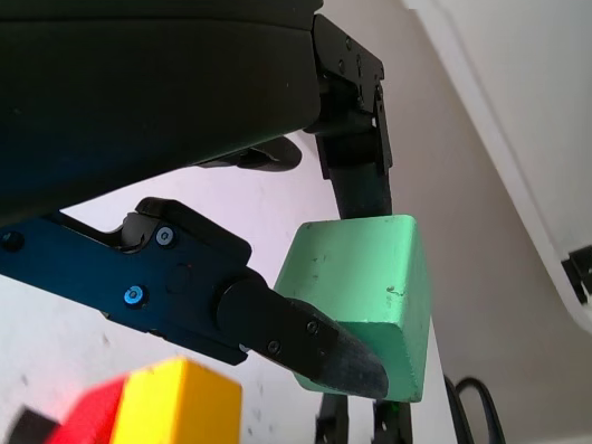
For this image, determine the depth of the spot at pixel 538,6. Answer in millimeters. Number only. 502
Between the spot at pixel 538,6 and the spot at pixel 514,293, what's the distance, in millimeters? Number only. 510
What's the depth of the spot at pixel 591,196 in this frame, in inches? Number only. 26.7
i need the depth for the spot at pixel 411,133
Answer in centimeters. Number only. 60.3
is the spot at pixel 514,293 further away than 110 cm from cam No
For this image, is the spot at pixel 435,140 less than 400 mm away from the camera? No
